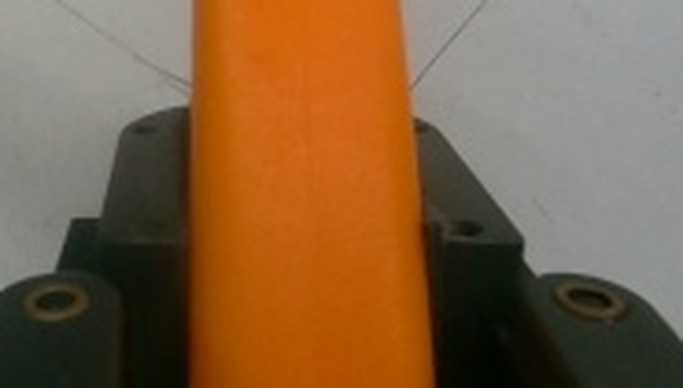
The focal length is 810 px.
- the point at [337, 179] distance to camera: 8.1 centimetres
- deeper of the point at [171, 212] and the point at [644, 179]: the point at [644, 179]
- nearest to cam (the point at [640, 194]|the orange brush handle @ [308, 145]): the orange brush handle @ [308, 145]
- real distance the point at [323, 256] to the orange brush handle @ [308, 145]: 1.1 centimetres
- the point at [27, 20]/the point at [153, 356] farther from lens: the point at [27, 20]
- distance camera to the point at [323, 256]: 7.8 centimetres
